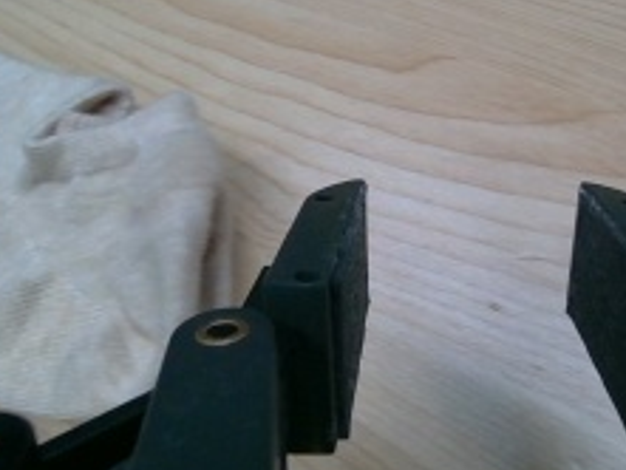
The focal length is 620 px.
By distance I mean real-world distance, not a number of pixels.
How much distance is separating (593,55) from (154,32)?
0.488 ft

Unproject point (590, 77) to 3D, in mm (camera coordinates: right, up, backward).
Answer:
(82, 47, -170)

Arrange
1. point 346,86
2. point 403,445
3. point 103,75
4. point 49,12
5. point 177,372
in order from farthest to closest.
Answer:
point 49,12 > point 103,75 > point 346,86 > point 403,445 > point 177,372

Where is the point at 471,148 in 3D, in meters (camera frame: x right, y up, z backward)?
(0.044, 0.024, -0.165)

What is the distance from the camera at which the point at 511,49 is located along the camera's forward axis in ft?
0.60

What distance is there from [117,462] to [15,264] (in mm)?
104

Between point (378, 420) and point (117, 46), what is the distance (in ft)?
0.53

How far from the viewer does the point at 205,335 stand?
7.2 cm

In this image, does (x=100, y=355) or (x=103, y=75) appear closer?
(x=100, y=355)

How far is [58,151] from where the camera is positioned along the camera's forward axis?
15.9cm

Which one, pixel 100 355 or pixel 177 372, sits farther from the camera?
pixel 100 355

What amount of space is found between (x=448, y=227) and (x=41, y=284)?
0.10m

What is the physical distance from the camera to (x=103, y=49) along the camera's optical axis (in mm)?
225

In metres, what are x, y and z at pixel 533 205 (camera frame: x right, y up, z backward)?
(0.056, 0.008, -0.151)

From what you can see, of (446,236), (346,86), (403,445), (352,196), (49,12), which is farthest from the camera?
(49,12)

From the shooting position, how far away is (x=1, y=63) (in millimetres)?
200

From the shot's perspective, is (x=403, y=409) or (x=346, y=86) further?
(x=346, y=86)

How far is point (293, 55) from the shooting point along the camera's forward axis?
203mm

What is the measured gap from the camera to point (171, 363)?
0.07m

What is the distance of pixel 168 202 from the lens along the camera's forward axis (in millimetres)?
139

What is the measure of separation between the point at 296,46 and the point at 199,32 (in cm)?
3.7

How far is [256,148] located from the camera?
18.3cm
